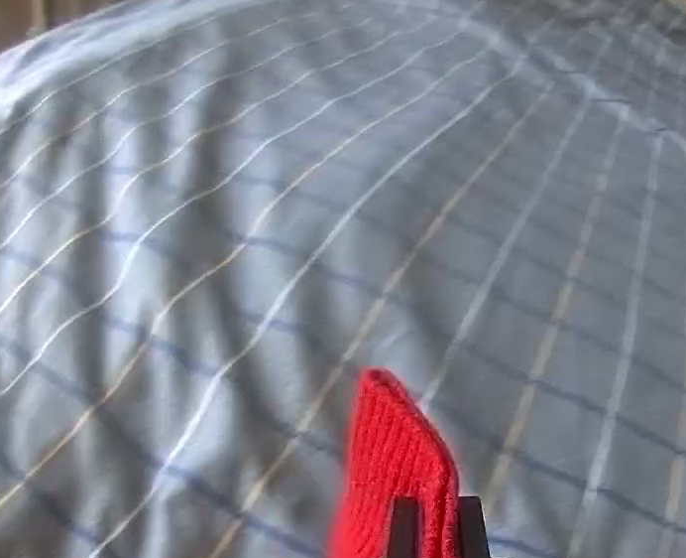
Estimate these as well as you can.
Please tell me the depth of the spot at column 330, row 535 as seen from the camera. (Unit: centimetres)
24.2
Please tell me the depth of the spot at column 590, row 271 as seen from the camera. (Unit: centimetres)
41.0
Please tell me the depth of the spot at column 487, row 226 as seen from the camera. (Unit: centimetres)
42.0
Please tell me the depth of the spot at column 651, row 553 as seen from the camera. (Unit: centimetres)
25.1
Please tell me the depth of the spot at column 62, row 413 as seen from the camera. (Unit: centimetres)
26.9
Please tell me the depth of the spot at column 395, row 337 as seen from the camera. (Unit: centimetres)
32.7
